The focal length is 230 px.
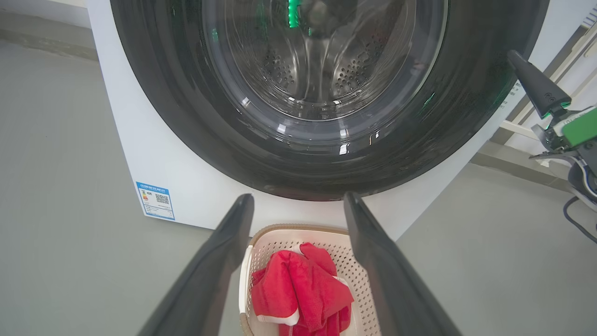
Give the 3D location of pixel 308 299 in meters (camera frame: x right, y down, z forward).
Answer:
(0.018, 0.224, 0.363)

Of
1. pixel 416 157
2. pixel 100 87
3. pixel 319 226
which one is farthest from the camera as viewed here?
pixel 100 87

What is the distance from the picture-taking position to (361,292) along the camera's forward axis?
0.486 metres

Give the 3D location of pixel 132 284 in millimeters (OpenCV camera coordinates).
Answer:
(-322, 240, 428)

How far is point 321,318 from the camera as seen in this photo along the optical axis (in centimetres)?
36.0

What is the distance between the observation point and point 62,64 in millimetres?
925

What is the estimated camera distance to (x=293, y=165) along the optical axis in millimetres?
373

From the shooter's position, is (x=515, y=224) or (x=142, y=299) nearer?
(x=142, y=299)

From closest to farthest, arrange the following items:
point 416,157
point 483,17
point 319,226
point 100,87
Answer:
1. point 483,17
2. point 416,157
3. point 319,226
4. point 100,87

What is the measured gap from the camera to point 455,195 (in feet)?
3.140

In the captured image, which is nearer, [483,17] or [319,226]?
[483,17]

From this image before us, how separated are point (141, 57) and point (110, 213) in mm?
432

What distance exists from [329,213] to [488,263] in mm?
630

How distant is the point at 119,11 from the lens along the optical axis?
246 mm

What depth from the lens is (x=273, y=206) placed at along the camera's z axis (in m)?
0.476

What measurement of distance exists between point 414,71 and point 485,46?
3.16 inches

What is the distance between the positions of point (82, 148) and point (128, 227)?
0.336 meters

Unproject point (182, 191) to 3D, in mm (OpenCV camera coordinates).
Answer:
(-240, 62, 470)

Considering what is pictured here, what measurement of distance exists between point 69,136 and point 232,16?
715mm

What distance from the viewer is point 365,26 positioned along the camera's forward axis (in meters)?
0.302

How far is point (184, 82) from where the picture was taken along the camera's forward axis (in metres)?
0.308

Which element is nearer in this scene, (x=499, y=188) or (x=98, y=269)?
(x=98, y=269)

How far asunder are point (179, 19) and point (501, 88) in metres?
0.398
